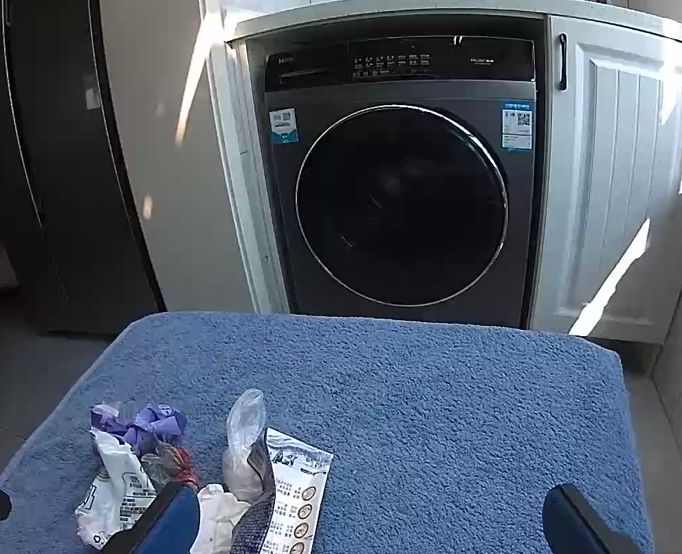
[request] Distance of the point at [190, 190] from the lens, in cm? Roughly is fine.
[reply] Roughly 99cm.
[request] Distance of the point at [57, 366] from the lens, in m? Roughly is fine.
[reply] It's about 1.41m away.
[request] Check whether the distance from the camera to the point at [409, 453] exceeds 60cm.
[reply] no
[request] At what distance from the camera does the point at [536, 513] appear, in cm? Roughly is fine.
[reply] About 23cm.
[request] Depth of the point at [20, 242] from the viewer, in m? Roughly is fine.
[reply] Maybe 1.39m.
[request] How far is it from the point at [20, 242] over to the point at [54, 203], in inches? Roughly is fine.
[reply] 15in or so.
